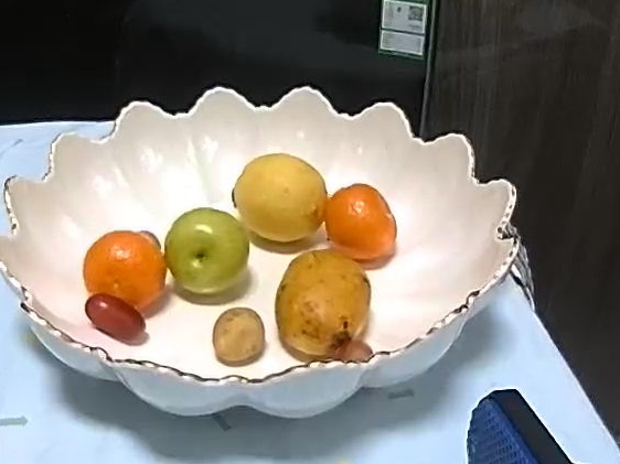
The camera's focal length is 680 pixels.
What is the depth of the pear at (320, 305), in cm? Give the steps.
True size ≈ 4.8 cm
Edge pixels: (274, 305), (370, 305)
Apparent size = 370 − 274 = 96 px
Depth = focal length × true size / apparent size = 680 × 4.8 / 96 = 34.0 cm
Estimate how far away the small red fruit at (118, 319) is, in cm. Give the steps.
True size ≈ 3.5 cm
Edge pixels: (86, 300), (143, 335)
Apparent size = √((143 − 86)² + (335 − 300)²) = 67 px
Depth = focal length × true size / apparent size = 680 × 3.5 / 67 = 35.5 cm
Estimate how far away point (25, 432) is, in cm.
30.8
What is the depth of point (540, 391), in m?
0.310
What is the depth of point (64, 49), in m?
0.771
